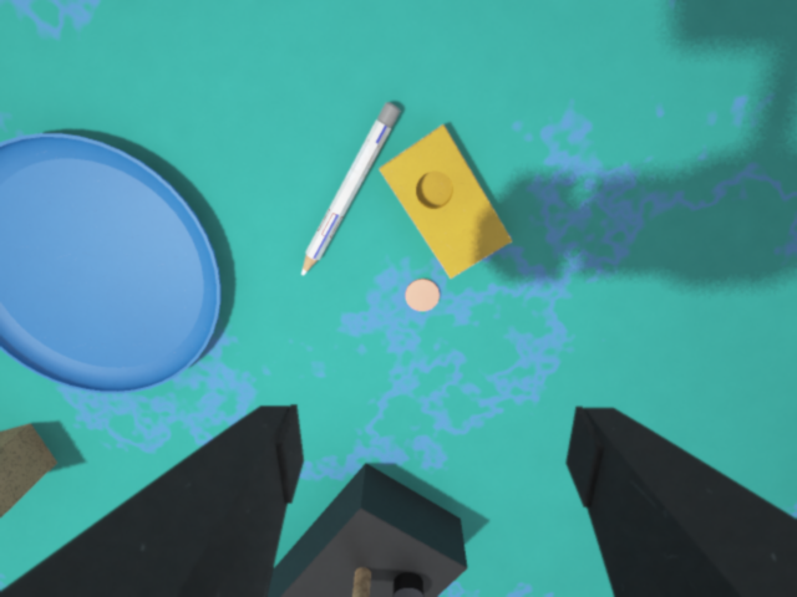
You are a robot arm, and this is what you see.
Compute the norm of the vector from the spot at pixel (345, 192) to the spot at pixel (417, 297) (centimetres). 7cm.
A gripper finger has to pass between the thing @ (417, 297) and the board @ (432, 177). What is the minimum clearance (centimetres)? 1cm.
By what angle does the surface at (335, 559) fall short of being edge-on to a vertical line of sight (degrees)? 90°.
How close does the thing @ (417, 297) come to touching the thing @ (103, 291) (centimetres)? 10cm.
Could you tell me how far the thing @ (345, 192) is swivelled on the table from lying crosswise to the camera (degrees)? 60°.
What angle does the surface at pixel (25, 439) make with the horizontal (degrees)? 90°.
